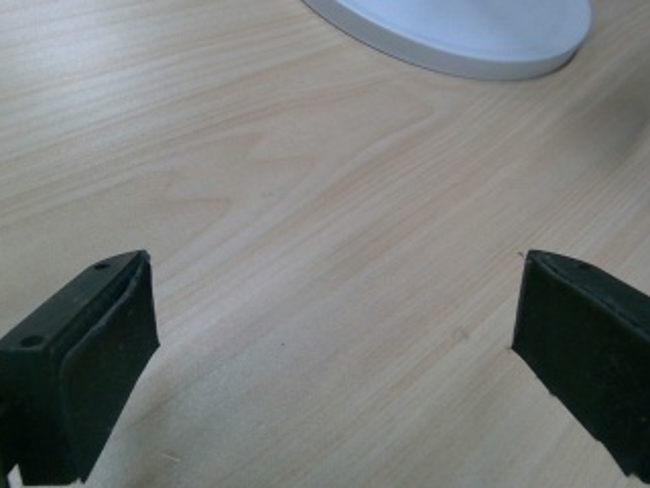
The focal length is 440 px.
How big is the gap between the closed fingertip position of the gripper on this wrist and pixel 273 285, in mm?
40

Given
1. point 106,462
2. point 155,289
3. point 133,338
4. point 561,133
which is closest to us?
point 133,338

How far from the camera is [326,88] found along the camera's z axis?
0.206 metres

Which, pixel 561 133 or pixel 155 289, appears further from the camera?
pixel 561 133

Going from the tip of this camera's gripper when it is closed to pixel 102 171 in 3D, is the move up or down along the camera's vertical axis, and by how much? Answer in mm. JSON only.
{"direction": "up", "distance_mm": 34}

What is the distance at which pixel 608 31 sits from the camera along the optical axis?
0.306 metres

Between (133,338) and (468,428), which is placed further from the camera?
(468,428)

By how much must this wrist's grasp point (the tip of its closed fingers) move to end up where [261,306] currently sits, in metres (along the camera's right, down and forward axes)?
(-0.022, 0.013, 0.030)

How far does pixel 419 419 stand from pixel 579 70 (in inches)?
9.42

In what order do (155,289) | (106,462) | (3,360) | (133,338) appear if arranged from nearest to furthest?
1. (3,360)
2. (133,338)
3. (106,462)
4. (155,289)

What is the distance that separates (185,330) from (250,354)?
0.021 m

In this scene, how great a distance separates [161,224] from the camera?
0.150m

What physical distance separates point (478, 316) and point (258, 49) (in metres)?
0.155

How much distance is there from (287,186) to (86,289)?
0.106m

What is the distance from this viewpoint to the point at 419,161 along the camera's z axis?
197mm

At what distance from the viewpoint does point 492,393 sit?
0.487ft

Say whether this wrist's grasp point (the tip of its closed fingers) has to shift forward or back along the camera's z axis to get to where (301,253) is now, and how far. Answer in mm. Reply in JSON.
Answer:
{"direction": "forward", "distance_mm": 44}

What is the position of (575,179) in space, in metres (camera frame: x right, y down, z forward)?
(0.118, -0.030, 0.217)

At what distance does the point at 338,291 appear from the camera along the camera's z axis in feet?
0.504

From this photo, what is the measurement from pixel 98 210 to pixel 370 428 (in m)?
0.114

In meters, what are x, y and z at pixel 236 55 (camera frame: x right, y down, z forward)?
(-0.042, -0.088, 0.204)

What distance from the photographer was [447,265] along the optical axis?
171 millimetres

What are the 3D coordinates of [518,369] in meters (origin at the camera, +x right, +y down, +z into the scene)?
(0.066, 0.043, 0.156)

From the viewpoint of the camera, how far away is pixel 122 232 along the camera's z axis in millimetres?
144

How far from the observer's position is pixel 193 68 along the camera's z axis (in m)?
0.192

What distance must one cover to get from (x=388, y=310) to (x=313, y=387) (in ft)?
0.127
